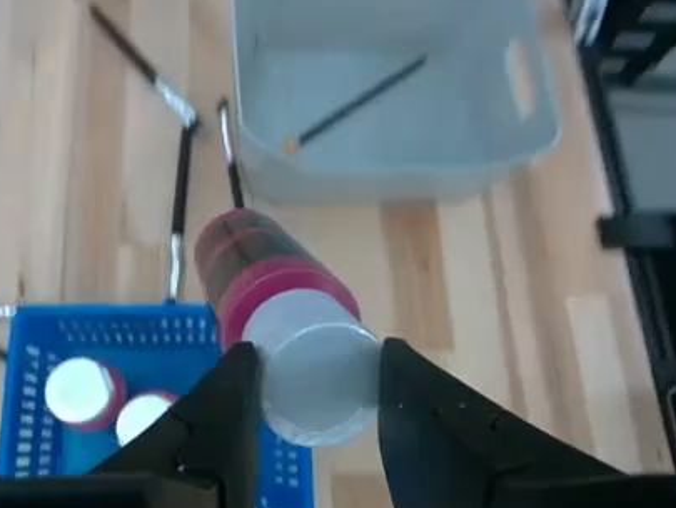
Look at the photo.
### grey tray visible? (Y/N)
Y

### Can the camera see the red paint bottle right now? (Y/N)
Y

